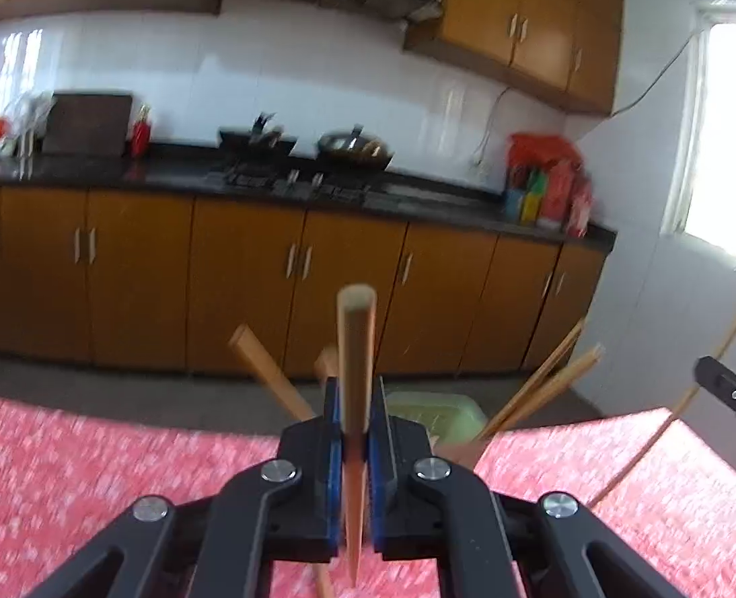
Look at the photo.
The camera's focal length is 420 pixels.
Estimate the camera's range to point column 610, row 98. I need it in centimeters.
About 179.0 cm
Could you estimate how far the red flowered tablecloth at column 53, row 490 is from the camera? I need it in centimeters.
About 29.4 cm
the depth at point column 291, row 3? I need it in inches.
About 59.7 in
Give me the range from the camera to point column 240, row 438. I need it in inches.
About 18.1 in
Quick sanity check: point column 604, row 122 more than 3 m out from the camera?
No
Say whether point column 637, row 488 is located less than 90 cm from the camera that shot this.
Yes
